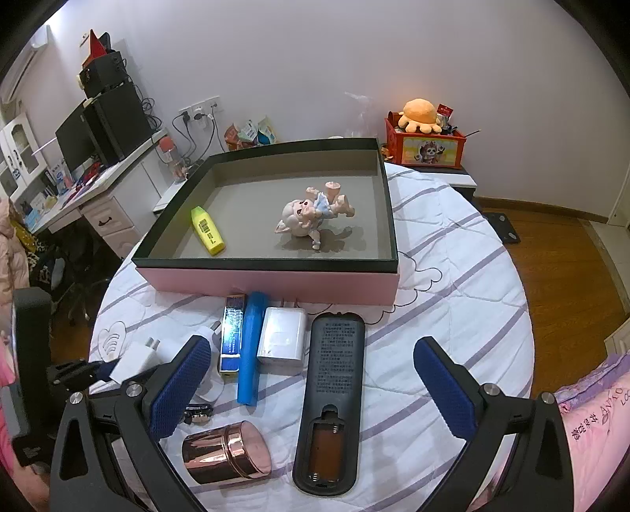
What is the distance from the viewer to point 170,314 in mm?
242

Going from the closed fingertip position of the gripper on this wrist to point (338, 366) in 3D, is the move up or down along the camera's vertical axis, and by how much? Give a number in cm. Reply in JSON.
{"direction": "down", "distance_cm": 3.8}

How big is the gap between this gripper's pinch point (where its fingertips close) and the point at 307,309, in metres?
0.095

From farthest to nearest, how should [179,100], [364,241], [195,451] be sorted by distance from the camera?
1. [179,100]
2. [364,241]
3. [195,451]

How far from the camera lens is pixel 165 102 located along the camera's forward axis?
88.6 centimetres

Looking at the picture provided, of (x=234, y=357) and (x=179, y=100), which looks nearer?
(x=234, y=357)

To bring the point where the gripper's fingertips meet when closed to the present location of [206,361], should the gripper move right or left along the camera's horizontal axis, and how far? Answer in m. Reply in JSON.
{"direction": "left", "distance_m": 0.050}

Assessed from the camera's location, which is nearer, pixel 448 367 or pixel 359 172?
pixel 448 367

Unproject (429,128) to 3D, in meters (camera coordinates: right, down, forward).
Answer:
(0.480, -0.569, 0.775)

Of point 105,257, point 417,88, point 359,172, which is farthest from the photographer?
point 105,257

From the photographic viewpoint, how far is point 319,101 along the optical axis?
0.920 m

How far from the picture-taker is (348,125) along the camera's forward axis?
0.967 metres

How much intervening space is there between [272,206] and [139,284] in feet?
0.728

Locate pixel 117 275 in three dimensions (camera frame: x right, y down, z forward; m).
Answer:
(-0.314, 0.009, 0.303)

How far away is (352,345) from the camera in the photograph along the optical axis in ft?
0.609

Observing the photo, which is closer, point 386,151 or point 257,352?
point 257,352

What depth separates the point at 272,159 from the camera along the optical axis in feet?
1.174

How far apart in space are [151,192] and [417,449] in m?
1.316

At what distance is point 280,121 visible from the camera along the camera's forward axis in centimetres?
101.2

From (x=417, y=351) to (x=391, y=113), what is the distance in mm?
1118

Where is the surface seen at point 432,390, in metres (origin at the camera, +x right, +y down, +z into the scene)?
(0.052, 0.051, 0.085)

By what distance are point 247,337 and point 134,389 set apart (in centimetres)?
13.5

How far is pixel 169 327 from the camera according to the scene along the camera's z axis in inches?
9.10

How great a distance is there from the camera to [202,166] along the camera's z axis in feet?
1.144

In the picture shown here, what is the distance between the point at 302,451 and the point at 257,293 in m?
0.144

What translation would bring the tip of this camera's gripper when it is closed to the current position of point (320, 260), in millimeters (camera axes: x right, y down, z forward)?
(6, -44, 52)
